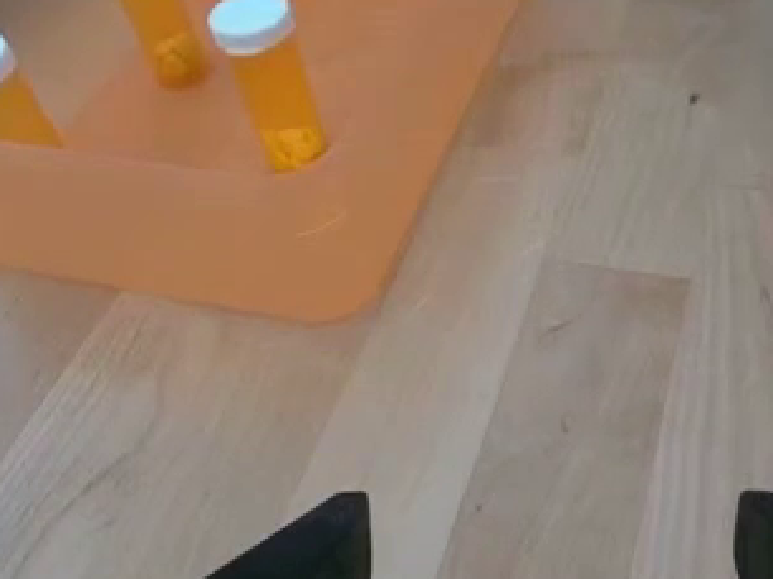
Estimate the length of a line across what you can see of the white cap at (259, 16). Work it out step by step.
True size ≈ 2.6 cm
Edge pixels: (216, 39), (288, 2)
Size in the image = sqrt((288 - 216)^2 + (39 - 2)^2) = 81 px
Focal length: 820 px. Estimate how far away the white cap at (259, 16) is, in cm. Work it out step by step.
Distance = focal length * true size / size in the image = 820 * 2.6 / 81 = 26.3 cm
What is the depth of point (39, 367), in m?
0.26
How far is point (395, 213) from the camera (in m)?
0.26
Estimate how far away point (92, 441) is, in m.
0.24
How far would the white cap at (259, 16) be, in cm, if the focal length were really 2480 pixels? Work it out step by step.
Distance = focal length * true size / size in the image = 2480 * 2.6 / 81 = 79.6 cm
